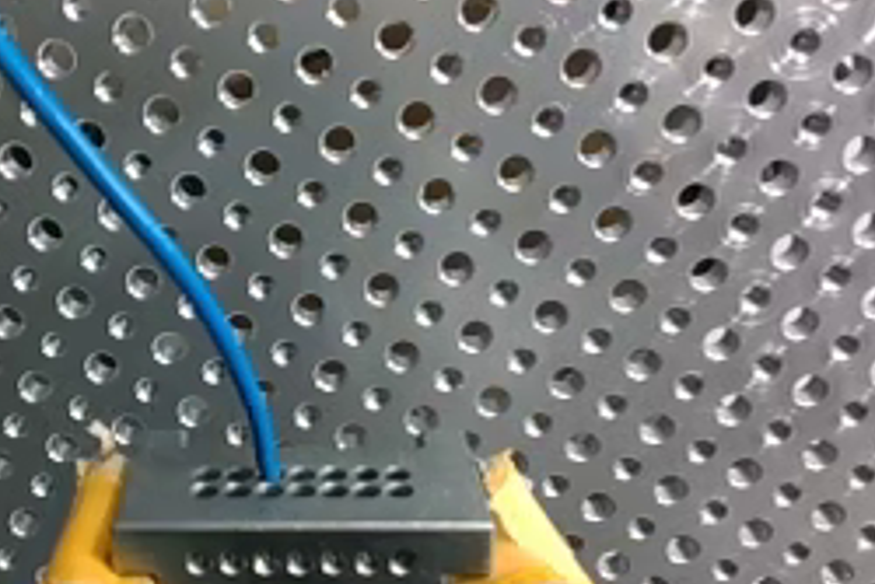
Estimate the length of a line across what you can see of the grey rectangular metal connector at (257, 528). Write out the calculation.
Actual size ≈ 4.0 cm
Opposite edges: (117, 528), (491, 528)
Size in pixels = 491 - 117 = 374 px
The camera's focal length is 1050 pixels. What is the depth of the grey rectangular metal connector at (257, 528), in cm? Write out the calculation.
Distance from the camera = focal length * actual size / size in pixels = 1050 * 4.0 / 374 = 11.2 cm
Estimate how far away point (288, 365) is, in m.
0.286
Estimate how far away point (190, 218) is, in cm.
27.2
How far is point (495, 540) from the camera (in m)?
0.117
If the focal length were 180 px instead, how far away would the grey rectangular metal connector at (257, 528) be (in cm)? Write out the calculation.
Distance from the camera = focal length * actual size / size in pixels = 180 * 4.0 / 374 = 1.9 cm
